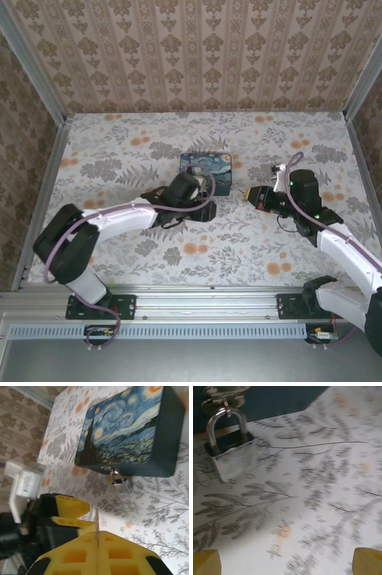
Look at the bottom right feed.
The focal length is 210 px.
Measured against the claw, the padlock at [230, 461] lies left.
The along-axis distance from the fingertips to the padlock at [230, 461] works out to 2.1 inches.
